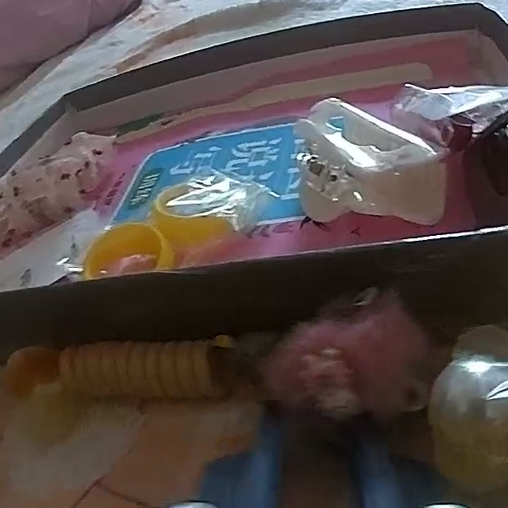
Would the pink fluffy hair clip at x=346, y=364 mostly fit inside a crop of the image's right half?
yes
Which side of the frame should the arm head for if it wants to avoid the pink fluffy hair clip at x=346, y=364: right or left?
left
